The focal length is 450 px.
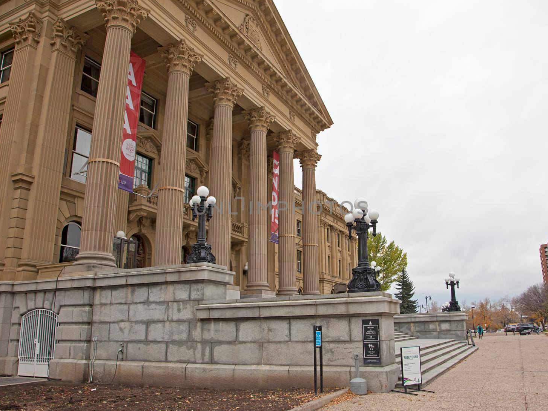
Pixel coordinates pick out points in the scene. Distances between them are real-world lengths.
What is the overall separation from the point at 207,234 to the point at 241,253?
4.78 metres

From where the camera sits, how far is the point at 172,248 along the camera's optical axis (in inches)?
763

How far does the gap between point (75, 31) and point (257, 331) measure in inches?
637

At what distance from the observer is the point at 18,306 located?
1759 cm

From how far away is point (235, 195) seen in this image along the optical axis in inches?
1313

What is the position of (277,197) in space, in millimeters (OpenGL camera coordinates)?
(254, 515, -30265)

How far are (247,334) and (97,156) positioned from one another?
9009 millimetres

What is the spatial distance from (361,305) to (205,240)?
544 cm

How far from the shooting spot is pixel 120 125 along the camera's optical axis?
59.0ft

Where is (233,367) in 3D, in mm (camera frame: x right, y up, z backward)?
(-1162, -4671, -13114)

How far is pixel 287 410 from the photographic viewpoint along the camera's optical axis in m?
9.12

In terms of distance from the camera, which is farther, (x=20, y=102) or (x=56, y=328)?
(x=20, y=102)

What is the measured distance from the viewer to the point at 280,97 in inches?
1216

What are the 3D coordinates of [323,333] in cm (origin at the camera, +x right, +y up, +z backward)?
(137, -352, -1248)

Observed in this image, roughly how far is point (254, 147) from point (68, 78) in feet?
36.4

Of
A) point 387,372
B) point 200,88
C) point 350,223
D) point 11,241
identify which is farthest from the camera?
point 200,88

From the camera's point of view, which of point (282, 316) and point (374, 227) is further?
point (374, 227)

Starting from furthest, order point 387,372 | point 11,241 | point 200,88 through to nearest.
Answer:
point 200,88 → point 11,241 → point 387,372

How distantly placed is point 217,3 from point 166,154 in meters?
11.0

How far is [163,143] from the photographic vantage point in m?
20.7

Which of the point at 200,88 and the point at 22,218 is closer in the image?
the point at 22,218

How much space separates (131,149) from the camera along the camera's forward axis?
19.5 meters

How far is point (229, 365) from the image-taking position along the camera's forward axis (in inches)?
523
